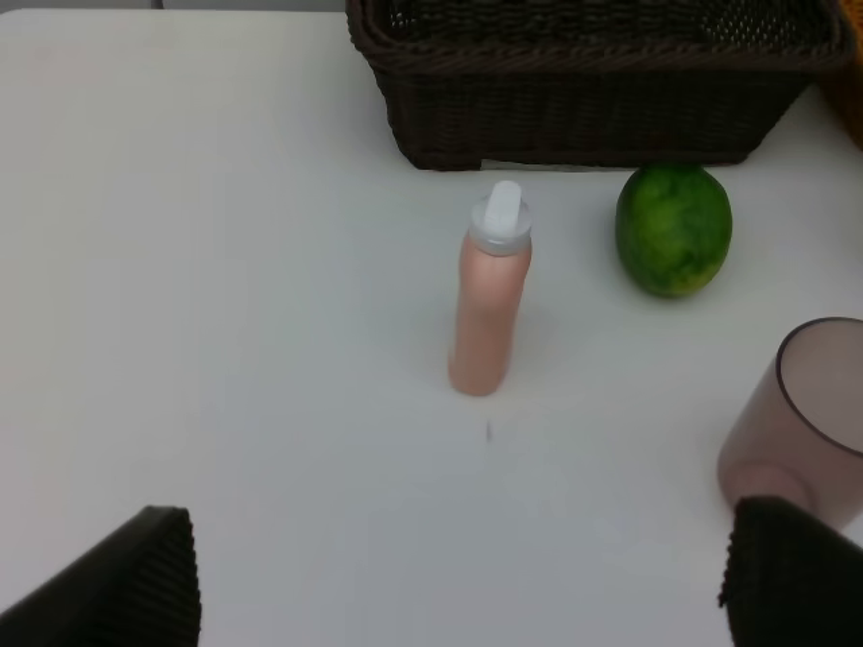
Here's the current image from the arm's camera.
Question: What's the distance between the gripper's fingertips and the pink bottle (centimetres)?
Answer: 23.8 centimeters from the fingertips.

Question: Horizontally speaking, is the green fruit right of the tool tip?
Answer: Yes.

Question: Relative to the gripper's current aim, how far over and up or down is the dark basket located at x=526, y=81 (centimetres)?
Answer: Shift 4.9 centimeters right and 2.2 centimeters up.

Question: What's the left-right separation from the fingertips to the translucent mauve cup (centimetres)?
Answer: My estimate is 14.0 centimeters right.

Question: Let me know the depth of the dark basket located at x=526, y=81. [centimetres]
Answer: Approximately 46.9 centimeters.

